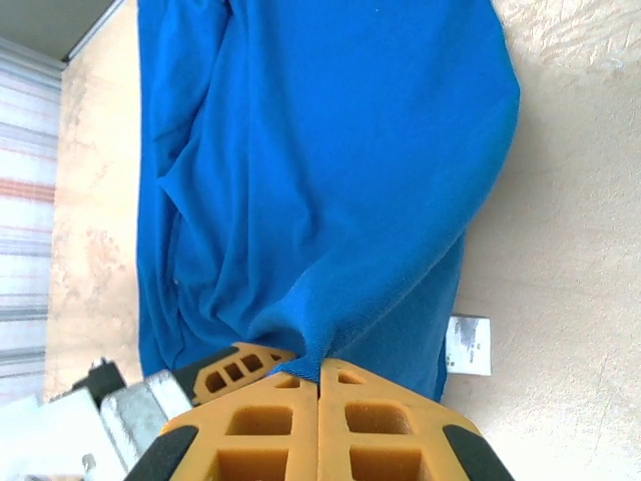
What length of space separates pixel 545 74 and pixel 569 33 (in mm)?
22

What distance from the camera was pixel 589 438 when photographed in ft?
0.614

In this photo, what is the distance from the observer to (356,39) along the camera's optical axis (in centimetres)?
29.1

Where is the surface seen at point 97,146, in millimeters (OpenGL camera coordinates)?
(-340, 141, -605)

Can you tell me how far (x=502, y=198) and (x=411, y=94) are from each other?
0.090 m

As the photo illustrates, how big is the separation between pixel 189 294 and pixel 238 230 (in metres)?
0.090

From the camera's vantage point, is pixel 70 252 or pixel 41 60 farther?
pixel 41 60

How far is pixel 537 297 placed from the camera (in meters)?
0.207

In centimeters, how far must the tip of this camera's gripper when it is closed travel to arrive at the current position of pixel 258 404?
2.5

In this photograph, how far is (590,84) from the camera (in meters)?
0.201

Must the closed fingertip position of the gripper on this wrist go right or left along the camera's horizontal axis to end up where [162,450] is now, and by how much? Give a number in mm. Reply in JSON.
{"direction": "left", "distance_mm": 23}

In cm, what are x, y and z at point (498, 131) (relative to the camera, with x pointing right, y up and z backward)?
(9.7, 5.7, -21.1)

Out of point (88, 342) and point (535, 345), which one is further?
point (88, 342)

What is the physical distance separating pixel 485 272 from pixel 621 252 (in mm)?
64

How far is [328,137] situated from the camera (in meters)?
0.297

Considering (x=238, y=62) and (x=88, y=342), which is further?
(x=88, y=342)

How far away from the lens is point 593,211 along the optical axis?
0.638 feet

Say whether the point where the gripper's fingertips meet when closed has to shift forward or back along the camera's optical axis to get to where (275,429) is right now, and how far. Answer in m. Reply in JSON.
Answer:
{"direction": "back", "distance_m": 0.021}

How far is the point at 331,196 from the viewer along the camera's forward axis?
28.7cm

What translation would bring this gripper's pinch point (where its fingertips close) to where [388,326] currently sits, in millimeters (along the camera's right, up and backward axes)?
(25, 2, -50)

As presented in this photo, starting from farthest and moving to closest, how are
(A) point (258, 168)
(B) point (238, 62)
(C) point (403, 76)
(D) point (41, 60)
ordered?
(D) point (41, 60), (B) point (238, 62), (A) point (258, 168), (C) point (403, 76)

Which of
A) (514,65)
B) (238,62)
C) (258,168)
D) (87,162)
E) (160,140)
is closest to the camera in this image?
(514,65)

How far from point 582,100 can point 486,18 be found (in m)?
0.076

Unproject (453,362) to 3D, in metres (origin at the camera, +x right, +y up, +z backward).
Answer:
(0.080, -0.073, -0.231)

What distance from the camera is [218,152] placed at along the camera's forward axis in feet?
1.208

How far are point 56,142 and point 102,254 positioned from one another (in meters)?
0.377

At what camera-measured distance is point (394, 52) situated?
26.8 cm
